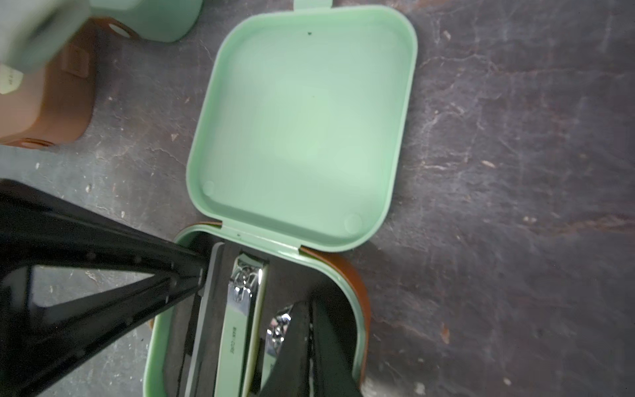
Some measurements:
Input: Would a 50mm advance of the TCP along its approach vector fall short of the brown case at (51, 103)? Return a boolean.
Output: true
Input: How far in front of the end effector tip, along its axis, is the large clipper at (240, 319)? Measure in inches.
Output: 0.3in
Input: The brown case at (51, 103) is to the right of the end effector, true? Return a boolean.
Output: false
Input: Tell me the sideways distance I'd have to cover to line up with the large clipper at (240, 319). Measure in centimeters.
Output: left: 3.5cm
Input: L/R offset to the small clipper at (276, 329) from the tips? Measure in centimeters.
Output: left: 1.3cm
